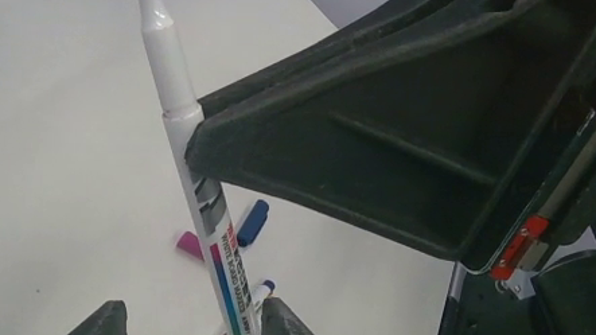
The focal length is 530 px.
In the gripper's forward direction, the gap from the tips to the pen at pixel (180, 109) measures 22 mm.
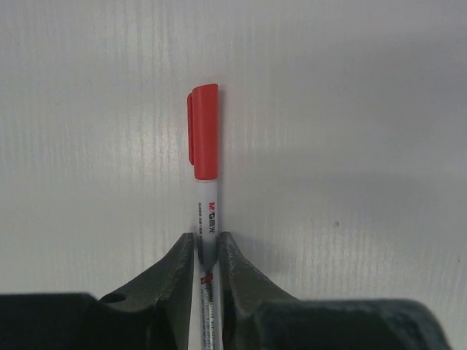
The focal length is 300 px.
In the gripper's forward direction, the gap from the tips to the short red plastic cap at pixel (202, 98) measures 32 mm.
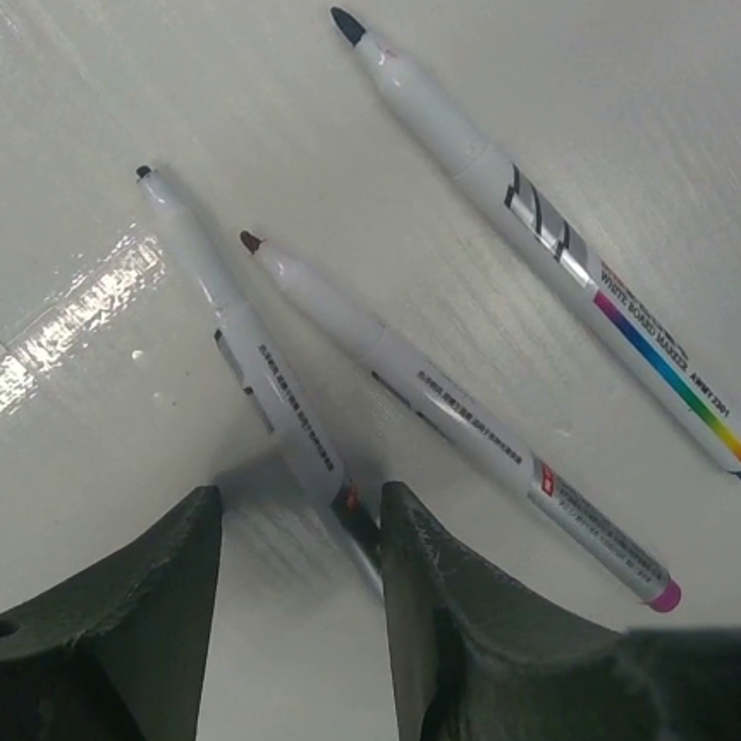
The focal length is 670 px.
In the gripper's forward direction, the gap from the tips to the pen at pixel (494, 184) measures 29 mm.
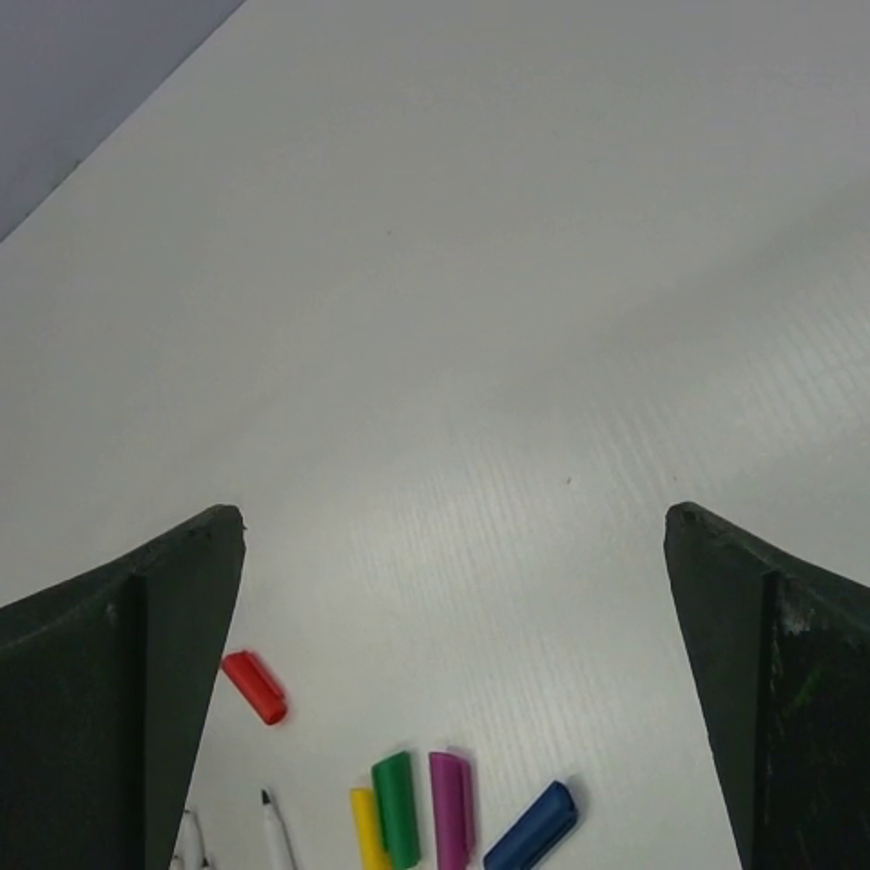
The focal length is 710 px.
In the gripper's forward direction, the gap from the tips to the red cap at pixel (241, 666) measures 48 mm.
